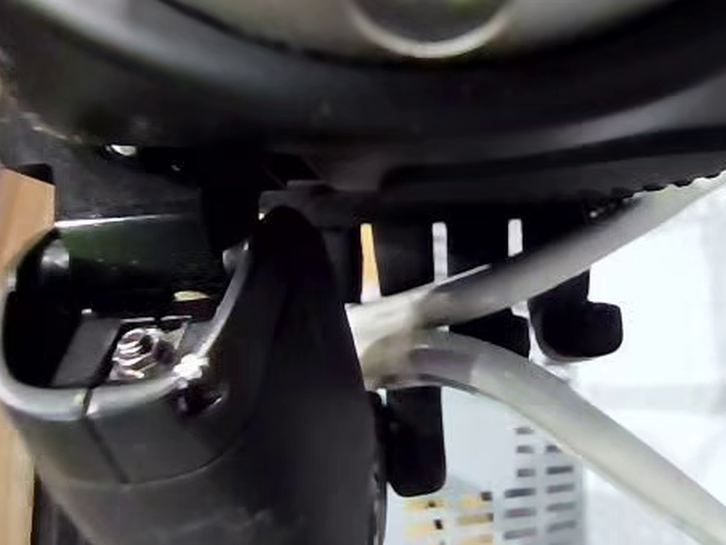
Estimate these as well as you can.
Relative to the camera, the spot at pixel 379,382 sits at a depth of 10.0 cm.
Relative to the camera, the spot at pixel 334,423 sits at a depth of 7.2 cm.
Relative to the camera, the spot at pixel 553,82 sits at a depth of 5.1 cm.
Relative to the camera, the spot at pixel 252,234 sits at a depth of 6.2 cm.
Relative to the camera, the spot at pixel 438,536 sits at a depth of 29.7 cm.
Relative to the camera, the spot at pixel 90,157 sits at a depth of 6.3 cm.
